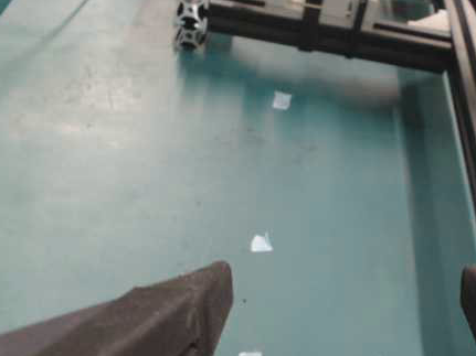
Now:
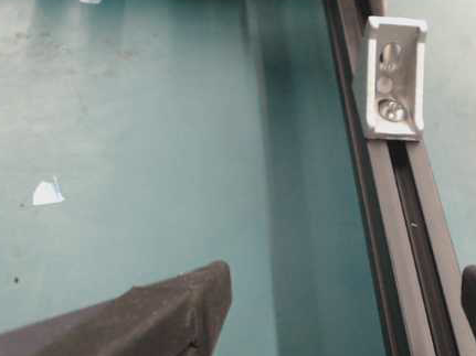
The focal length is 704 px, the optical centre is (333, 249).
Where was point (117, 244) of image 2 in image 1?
[310, 283]
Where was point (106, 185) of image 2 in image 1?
[300, 242]
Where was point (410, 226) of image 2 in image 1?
out of view
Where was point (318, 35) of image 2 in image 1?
[448, 144]
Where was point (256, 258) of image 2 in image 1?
[407, 304]
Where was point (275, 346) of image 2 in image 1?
out of view
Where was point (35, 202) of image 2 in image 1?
[253, 249]
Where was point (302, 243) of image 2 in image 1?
[440, 296]
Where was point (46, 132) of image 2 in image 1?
[256, 200]
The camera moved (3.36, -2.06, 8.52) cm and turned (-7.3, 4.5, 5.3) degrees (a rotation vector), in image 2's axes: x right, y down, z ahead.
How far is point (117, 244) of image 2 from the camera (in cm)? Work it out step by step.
In image 1: (310, 283)
Lens distortion: small
Corrected for the turn = (310, 283) rotated by (7.3, -4.5, -5.3) degrees = (253, 198)
Parallax in x = 253 - 117 = 136 px
Pixels from centre = 253 - 333 = -80 px
Depth = (focal length * move right - pixels from centre * move ahead) / parallax = (704 * 3.36 - (-80) * 8.52) / 136 = (2365.44 - (-681.6)) / 136 = 3047.04 / 136 = 22.4 cm
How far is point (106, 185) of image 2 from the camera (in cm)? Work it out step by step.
In image 1: (300, 242)
Lens distortion: small
Corrected for the turn = (300, 242) rotated by (7.3, -4.5, -5.3) degrees = (239, 157)
Parallax in x = 239 - 106 = 133 px
Pixels from centre = 239 - 333 = -94 px
Depth = (focal length * move right - pixels from centre * move ahead) / parallax = (704 * 3.36 - (-94) * 8.52) / 133 = (2365.44 - (-800.88)) / 133 = 3166.32 / 133 = 23.8 cm
